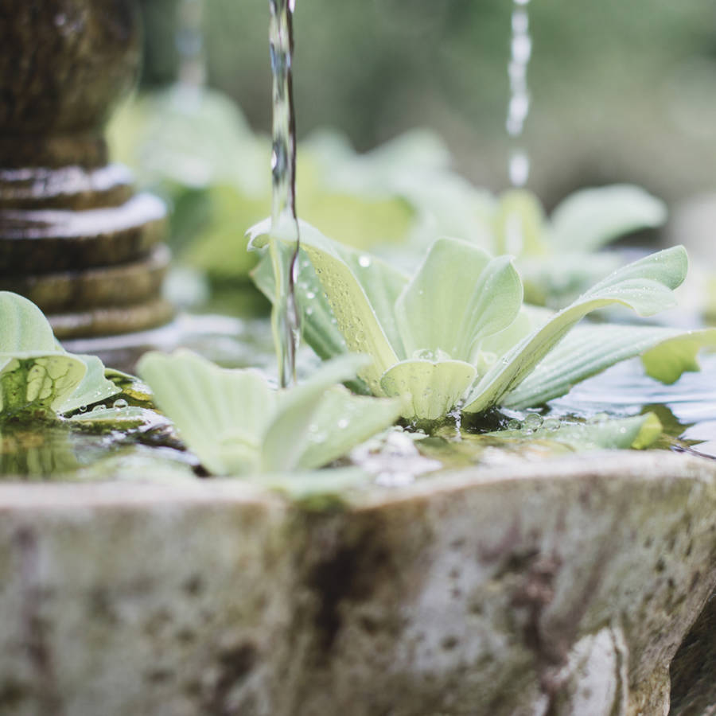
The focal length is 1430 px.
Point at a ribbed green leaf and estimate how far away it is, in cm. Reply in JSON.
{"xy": [613, 289], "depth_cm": 61.4}
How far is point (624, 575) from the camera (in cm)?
56.0
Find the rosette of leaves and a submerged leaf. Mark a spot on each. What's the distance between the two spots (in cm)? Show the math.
Rosette of leaves: at (264, 414), depth ≈ 56.5 cm
Submerged leaf: at (596, 433), depth ≈ 59.6 cm
Offset in the image plane ≈ 13.6 cm
Depth offset = 59.6 - 56.5 = 3.1 cm
Total distance = sqrt(offset in the image plane^2 + depth offset^2) = sqrt(13.6^2 + 3.1^2) = 13.9 cm
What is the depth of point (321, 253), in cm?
62.1
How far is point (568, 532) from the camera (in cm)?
53.6
